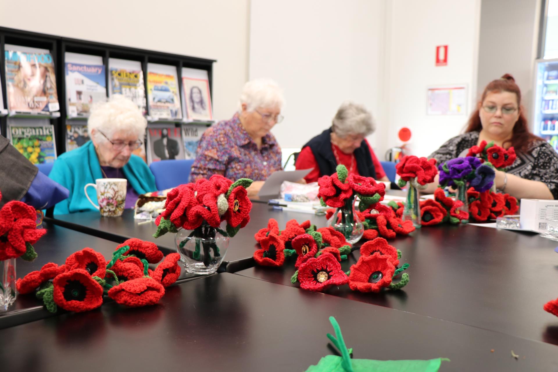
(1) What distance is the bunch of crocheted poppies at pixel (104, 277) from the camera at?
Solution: 111.9 cm
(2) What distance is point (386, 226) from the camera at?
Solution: 156.4 cm
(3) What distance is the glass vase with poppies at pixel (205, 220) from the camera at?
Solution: 118.6 cm
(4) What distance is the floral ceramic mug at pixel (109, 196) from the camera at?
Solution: 179.6 cm
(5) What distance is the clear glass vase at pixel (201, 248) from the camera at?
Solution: 121.5 cm
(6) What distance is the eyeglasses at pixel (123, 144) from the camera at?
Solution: 228.4 cm
